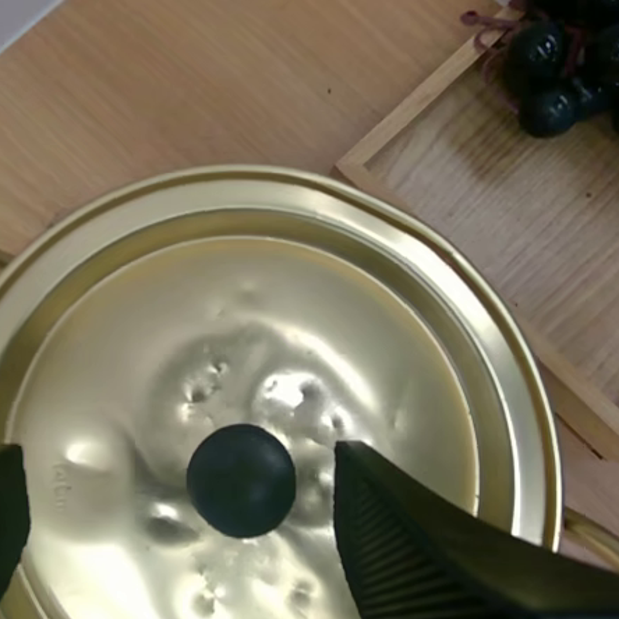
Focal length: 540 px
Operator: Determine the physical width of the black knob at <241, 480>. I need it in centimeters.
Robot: 2.5 centimeters or so.
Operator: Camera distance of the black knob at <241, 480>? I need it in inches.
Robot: Looks like 4.7 inches.
